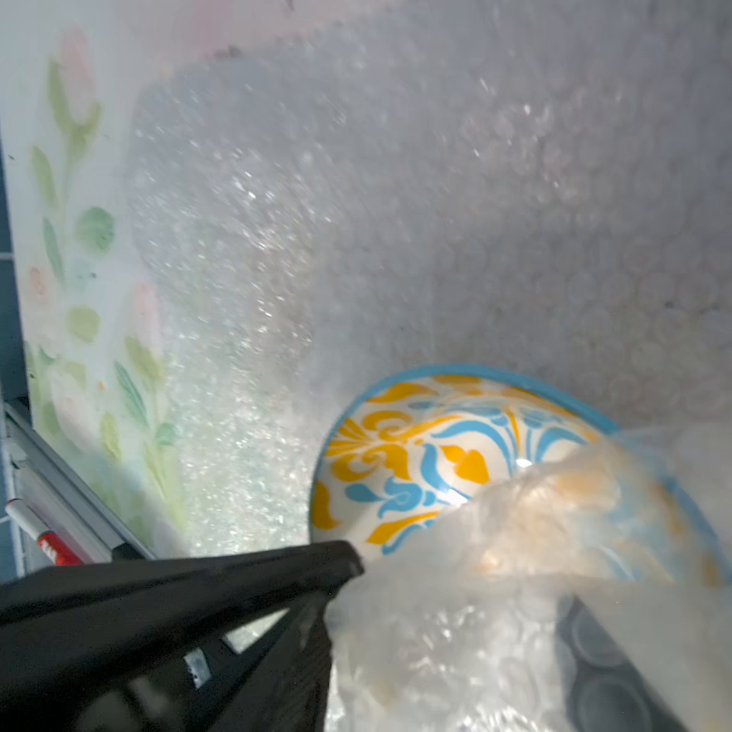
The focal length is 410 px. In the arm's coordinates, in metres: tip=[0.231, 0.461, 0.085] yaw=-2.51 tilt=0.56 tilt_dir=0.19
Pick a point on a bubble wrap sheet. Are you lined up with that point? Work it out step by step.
Bubble wrap sheet: pixel (678, 207)
Going straight down, the gripper lands at: (521, 481)
Gap right in the picture ~ 0.039 m
Gap up in the picture ~ 0.088 m
Picture right, in the arm's axes = (cos(yaw), sin(yaw)) = (cos(-2.51), sin(-2.51)) = (-0.807, -0.590)
Picture up, in the arm's axes = (-sin(yaw), cos(yaw)) = (0.590, -0.807)
Move = gap right * picture right + gap up * picture up = 0.039 * (-0.807, -0.590) + 0.088 * (0.590, -0.807) = (0.020, -0.094) m
New position = tip + move = (0.231, 0.461) + (0.020, -0.094) = (0.251, 0.367) m
Distance to move = sqrt(0.020**2 + (-0.094)**2) = 0.096 m
Lined up (within 0.02 m)? 0.096 >= 0.02, so no
